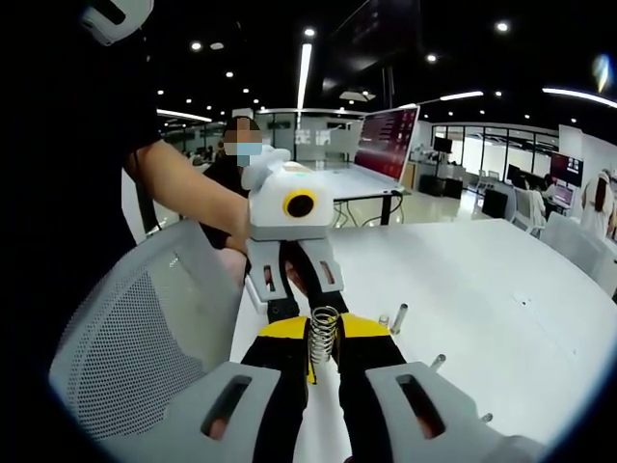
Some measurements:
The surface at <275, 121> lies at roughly 507.6 centimeters from the camera.
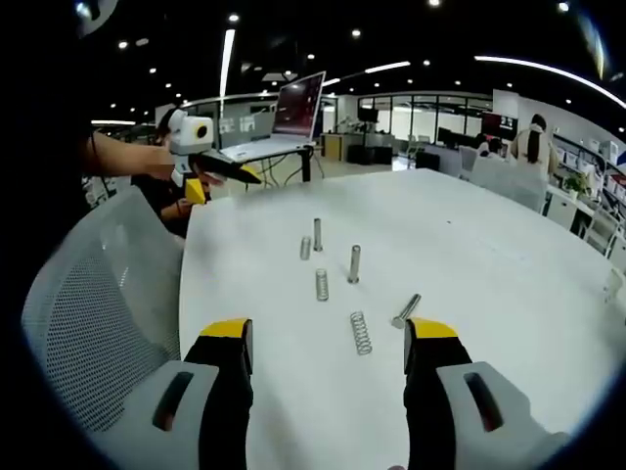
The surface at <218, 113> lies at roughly 459.1 centimeters from the camera.
